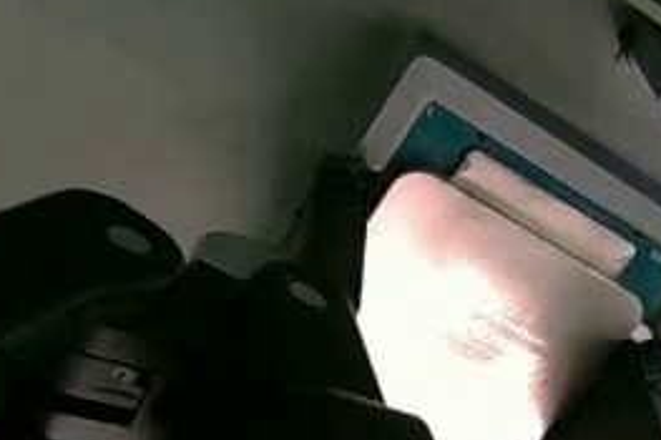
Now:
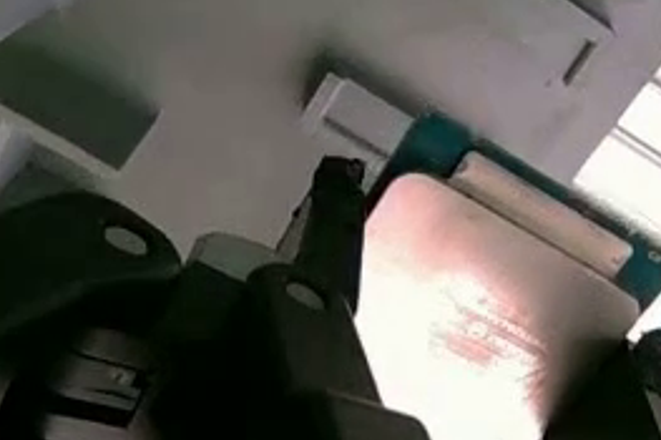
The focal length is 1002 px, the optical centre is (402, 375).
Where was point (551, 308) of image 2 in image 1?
moved
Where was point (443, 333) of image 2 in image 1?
moved
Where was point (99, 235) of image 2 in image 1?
on the gripper
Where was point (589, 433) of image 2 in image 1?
on the gripper
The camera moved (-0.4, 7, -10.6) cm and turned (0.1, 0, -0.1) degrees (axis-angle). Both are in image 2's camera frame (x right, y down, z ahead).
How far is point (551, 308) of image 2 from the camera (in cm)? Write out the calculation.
Match in image 1: it moved, so can't triangulate
Depth ≈ 14.6 cm
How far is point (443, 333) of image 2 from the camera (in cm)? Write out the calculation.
Match in image 1: it moved, so can't triangulate
Depth ≈ 14.7 cm
